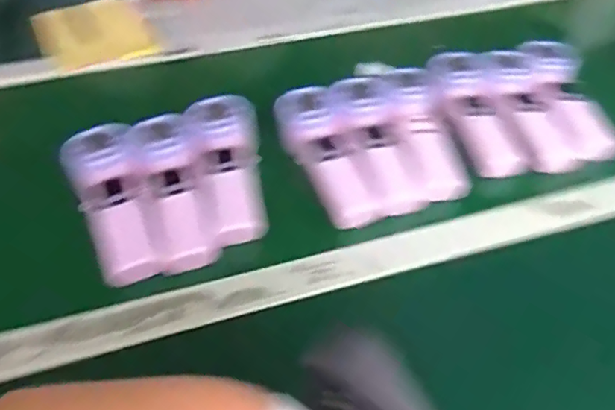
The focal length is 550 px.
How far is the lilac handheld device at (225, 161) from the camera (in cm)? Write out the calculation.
Endpoints: (214, 96), (253, 240)
Physical span ≈ 14.5 cm
Span in the image = √((253 - 214)² + (240 - 96)²) = 149 px
Depth = focal length · physical span / span in the image = 550 · 14.5 / 149 = 53.5 cm
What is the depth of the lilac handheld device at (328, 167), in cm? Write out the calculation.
Endpoints: (294, 89), (356, 228)
Physical span ≈ 15.2 cm
Span in the image = √((356 - 294)² + (228 - 89)²) = 152 px
Depth = focal length · physical span / span in the image = 550 · 15.2 / 152 = 55.0 cm
